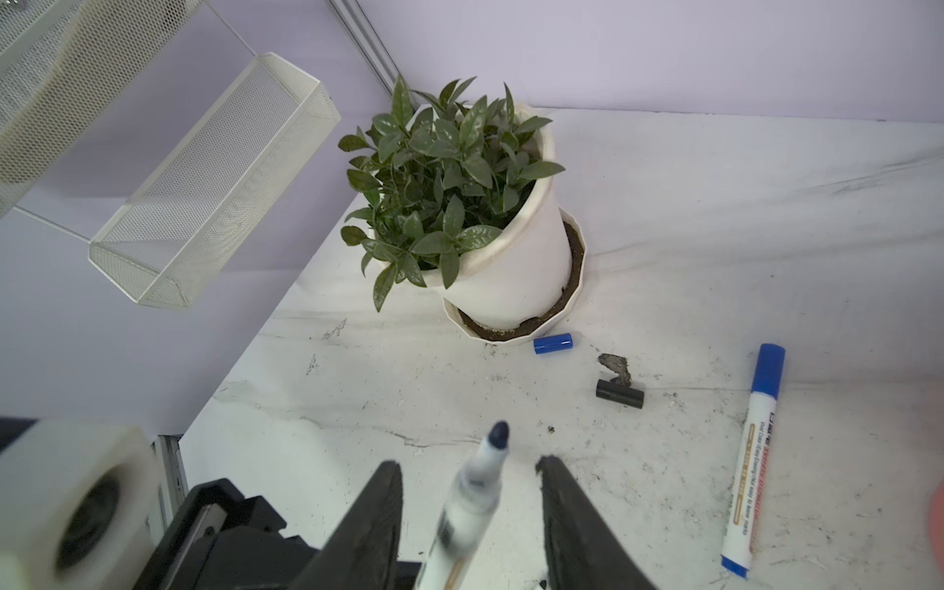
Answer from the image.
**Give the horizontal direction the capped pen near (751, 460) has to move in to be centred in the image.**
Left.

**Name the horizontal side of the gripper, as seen in the picture, where the black cap near (618, 395) is.**
Right.

